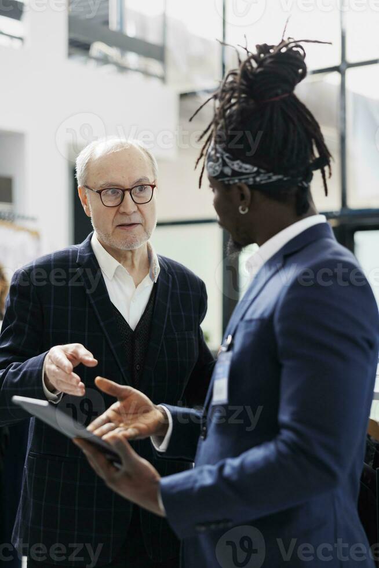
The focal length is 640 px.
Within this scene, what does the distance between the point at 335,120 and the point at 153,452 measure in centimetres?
538

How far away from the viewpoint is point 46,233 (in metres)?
6.30

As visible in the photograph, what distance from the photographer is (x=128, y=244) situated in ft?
5.69

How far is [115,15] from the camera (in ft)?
23.2

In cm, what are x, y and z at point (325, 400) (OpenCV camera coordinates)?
(20, 17, 93)

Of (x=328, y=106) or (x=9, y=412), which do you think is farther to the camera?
(x=328, y=106)

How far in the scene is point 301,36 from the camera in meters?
6.30

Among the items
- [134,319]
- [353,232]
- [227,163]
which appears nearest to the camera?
[227,163]

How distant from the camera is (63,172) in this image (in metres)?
6.48

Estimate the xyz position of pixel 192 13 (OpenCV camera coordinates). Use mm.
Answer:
(36, -3075, 7277)

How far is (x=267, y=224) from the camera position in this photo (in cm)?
109

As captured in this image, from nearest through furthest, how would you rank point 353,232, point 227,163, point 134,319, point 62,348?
point 227,163
point 62,348
point 134,319
point 353,232

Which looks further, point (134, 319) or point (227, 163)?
point (134, 319)

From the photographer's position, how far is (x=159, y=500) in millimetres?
995

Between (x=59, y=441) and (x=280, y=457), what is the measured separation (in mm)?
837

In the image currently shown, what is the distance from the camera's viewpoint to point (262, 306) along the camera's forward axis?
1.05 metres

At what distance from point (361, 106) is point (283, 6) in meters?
1.23

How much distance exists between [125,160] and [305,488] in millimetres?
1086

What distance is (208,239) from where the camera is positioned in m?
7.82

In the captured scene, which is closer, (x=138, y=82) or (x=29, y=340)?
(x=29, y=340)

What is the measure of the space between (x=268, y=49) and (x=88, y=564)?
123cm

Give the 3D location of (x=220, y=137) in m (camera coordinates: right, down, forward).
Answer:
(0.05, -0.25, 1.11)

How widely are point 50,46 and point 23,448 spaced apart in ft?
15.4
